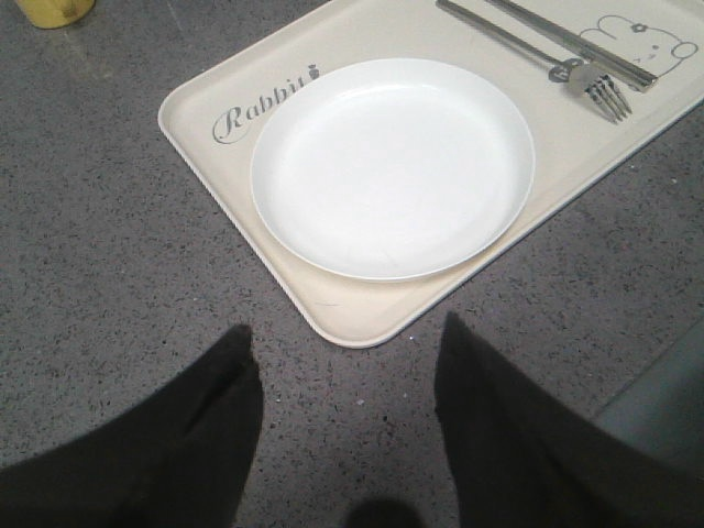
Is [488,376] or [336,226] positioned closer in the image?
[488,376]

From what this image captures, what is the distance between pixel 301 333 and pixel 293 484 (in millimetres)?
79

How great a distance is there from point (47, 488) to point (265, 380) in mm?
243

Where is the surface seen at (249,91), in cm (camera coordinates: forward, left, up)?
(42.6, 8.2, 11.6)

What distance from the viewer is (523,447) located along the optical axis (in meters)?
0.08

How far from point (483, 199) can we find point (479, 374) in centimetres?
25.5

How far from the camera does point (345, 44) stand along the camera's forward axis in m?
0.44

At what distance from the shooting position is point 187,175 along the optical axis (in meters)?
0.39

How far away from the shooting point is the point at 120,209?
0.38m

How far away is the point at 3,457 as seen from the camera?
0.30 m

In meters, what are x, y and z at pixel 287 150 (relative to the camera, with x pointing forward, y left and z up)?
(0.378, 0.046, 0.063)

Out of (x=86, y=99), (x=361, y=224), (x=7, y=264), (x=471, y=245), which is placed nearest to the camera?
(x=471, y=245)

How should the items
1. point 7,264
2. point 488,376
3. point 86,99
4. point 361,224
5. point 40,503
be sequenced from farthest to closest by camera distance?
point 86,99 > point 7,264 > point 361,224 > point 488,376 > point 40,503

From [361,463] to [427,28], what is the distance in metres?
0.33

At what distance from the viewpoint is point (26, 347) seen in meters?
0.33

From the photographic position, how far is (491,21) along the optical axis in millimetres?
432

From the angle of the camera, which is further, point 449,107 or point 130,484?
point 449,107

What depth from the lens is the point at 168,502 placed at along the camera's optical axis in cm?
7.1

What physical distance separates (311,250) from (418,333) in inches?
3.27

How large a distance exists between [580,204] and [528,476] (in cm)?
28.6

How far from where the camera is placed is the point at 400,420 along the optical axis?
28.0 cm

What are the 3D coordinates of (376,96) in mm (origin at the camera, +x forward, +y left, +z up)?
(398, -18, 106)
